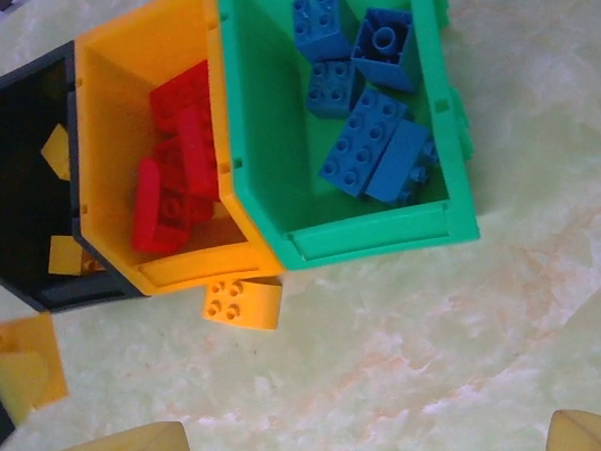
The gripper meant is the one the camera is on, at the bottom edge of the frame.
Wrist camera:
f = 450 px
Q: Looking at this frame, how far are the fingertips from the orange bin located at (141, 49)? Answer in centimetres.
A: I'd put it at 32.2 centimetres.
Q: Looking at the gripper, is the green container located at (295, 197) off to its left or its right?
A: Going by the photo, left.
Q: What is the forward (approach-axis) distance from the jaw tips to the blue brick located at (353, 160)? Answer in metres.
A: 0.209 metres more.
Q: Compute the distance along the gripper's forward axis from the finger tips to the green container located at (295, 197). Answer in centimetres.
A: Approximately 20.6 centimetres.
